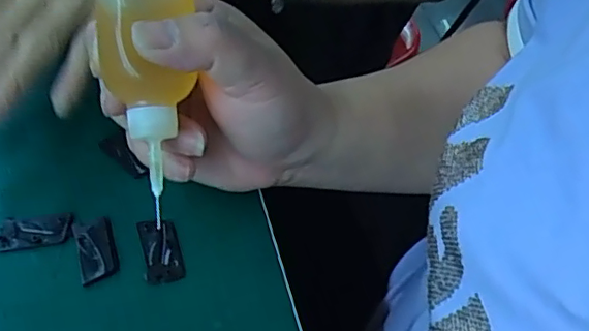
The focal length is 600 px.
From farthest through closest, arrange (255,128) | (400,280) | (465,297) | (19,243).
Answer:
(400,280) > (19,243) > (255,128) > (465,297)

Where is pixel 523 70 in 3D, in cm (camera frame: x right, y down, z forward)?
(10.2, -4.2, 26.6)

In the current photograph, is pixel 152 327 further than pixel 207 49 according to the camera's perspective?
Yes

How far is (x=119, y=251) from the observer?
296mm

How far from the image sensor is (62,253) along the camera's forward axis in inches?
11.63

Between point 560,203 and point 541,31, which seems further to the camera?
point 541,31

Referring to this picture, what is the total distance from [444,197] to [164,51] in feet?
0.42

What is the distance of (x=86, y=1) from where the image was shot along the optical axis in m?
0.32

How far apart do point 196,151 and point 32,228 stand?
101 mm

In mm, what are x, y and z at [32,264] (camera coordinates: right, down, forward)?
(-129, 48, 294)

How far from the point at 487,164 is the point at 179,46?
12.9 centimetres

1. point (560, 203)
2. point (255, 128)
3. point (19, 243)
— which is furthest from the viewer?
point (19, 243)

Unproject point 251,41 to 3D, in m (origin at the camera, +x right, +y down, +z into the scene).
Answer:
(-0.018, -0.052, 0.253)

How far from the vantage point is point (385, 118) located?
1.060ft

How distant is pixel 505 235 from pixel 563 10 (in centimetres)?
11.4

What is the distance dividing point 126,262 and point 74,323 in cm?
3.6

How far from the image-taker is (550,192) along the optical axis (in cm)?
20.7

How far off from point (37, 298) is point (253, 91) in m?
0.14

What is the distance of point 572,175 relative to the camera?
0.20 m

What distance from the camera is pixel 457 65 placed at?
0.37m

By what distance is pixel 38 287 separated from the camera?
287 millimetres

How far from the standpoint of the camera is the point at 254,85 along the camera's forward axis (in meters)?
0.25

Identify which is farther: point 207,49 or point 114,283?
point 114,283
